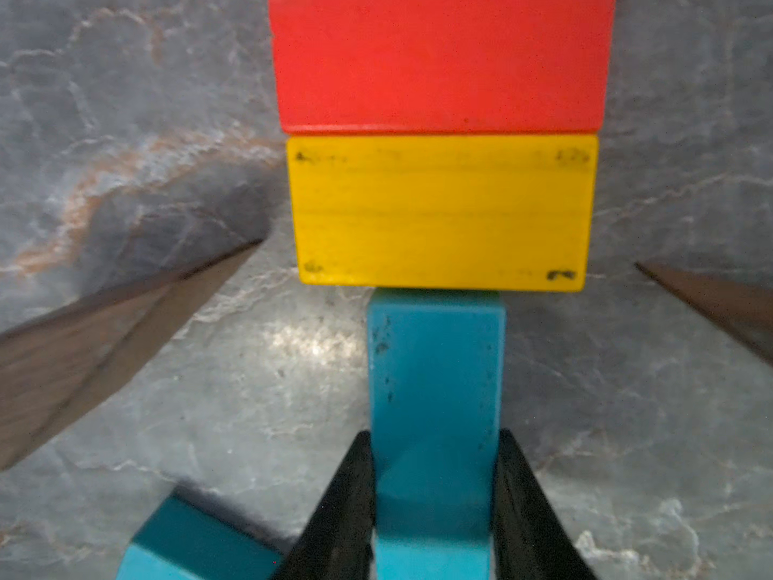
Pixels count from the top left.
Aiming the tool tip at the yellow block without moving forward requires 2 millimetres to the right and 63 millimetres up.
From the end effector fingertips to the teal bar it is 36 millimetres.
